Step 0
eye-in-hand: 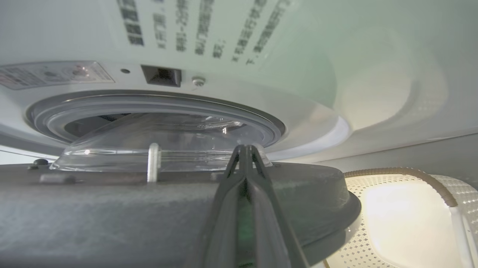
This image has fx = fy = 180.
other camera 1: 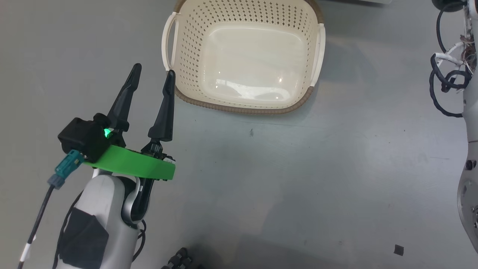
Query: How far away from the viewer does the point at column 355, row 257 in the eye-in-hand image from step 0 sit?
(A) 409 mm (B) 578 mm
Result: A
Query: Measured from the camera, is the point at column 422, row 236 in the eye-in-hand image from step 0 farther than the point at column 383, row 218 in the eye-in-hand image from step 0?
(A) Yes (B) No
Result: B
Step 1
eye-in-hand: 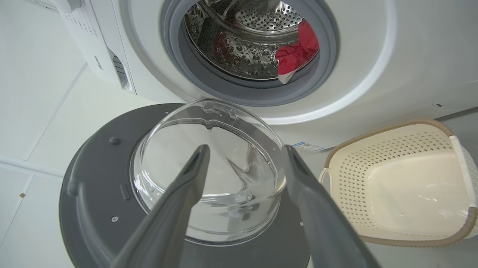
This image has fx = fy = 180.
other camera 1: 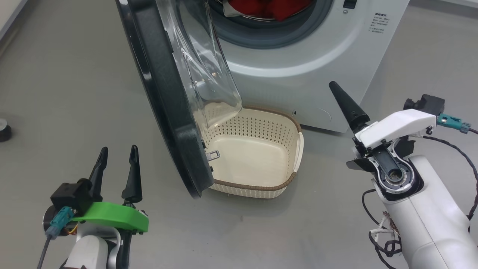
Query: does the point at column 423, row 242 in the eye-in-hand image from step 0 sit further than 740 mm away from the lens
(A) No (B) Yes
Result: A
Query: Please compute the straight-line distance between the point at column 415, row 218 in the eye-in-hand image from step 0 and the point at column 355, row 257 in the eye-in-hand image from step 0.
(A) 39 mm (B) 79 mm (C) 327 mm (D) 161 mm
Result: D
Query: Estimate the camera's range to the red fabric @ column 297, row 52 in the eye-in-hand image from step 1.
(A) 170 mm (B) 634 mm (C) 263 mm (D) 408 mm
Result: D
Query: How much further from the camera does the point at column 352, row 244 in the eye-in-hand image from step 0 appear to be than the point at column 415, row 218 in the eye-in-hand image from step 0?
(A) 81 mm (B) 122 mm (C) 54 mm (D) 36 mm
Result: A
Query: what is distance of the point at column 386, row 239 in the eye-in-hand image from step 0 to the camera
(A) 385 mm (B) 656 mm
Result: A
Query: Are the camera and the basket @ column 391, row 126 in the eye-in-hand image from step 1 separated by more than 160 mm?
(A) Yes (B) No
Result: A
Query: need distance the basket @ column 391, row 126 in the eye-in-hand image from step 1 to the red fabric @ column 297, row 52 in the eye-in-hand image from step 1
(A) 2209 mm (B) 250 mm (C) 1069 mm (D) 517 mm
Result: B
